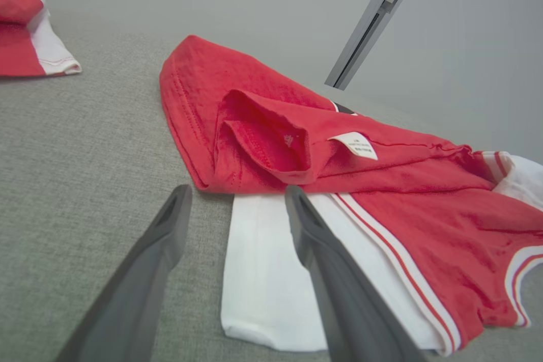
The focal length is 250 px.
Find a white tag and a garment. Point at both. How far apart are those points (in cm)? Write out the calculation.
White tag: at (352, 139), depth ≈ 17.6 cm
Garment: at (255, 126), depth ≈ 16.8 cm
Difference in the image plane ≈ 6.9 cm
Depth difference = 17.6 − 16.8 = 0.8 cm
Straight-line distance = √(difference in the image plane² + depth difference²) = √(6.9² + 0.8²) = 6.9 cm
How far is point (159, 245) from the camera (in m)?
0.075
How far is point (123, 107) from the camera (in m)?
0.192
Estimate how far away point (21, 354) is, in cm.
8.9
